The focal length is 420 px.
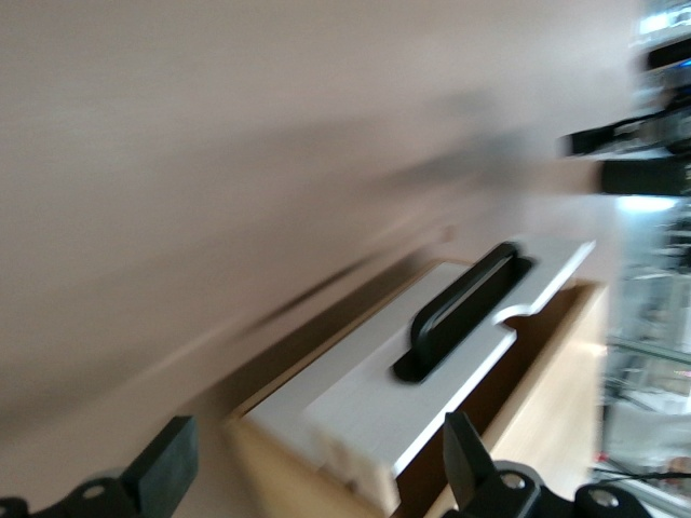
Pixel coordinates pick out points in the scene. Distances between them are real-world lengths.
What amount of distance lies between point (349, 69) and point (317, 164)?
0.333ft

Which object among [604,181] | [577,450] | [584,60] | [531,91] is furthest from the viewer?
[604,181]

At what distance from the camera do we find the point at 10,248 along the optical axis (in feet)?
0.803

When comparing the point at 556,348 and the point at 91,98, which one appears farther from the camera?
the point at 556,348

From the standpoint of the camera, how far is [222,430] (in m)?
0.374

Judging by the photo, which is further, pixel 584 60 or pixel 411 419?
pixel 584 60

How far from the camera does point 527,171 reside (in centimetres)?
75.2

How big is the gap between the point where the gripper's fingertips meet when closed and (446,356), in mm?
169

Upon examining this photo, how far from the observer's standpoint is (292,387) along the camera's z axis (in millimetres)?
389

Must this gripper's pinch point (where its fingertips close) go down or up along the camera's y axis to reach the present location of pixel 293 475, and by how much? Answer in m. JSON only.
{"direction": "down", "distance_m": 0.093}

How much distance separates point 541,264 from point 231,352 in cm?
30.4

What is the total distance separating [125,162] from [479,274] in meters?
0.281

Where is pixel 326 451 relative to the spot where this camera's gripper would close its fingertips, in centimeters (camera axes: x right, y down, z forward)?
(-0.5, 6.6, 11.9)

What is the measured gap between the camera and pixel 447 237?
0.592 meters

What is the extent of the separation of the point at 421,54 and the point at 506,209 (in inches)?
13.14

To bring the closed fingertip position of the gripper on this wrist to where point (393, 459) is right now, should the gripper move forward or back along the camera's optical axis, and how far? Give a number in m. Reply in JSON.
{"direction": "forward", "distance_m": 0.077}

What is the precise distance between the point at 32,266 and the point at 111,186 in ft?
0.224

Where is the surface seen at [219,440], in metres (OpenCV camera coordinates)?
(-0.116, 0.159, 0.372)

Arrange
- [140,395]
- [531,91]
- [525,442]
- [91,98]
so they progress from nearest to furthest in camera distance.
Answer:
[91,98], [140,395], [525,442], [531,91]

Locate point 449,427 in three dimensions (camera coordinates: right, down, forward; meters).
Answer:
(0.033, 0.055, 0.138)

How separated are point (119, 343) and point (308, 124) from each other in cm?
24.2

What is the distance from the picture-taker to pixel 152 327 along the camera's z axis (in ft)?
1.026

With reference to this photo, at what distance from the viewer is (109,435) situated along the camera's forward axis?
0.302m

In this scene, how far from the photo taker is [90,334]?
11.13 inches

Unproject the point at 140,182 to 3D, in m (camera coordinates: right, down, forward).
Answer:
(-0.146, -0.057, 0.291)

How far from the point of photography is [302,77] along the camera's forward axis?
37.5 cm

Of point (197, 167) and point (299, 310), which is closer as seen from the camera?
point (197, 167)
